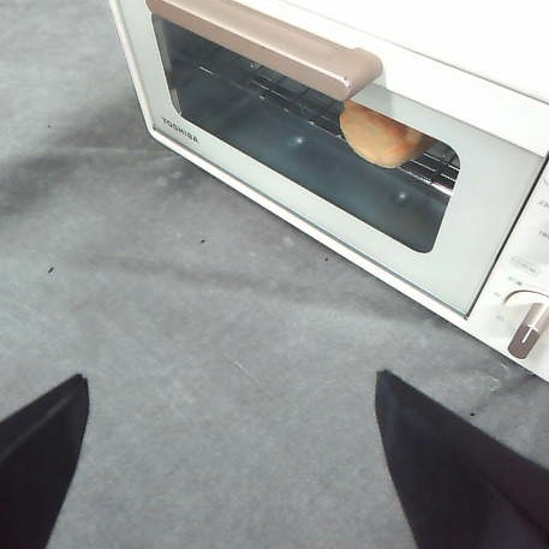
Operator: In the image from the wrist camera, what shift lines the gripper up on the oven at pixel column 485, row 107, in meters? Reply in plain English.
Robot: The gripper is lined up with the oven at pixel column 485, row 107 once it moves 0.107 meters right and 0.049 meters up.
Operator: how far forward must the claw go to be level with the oven at pixel column 485, row 107
[meters] Reply in plain English.
Robot: Ignoring sideways offset, the oven at pixel column 485, row 107 is ahead of the fingertips along the tool axis by 0.133 meters.
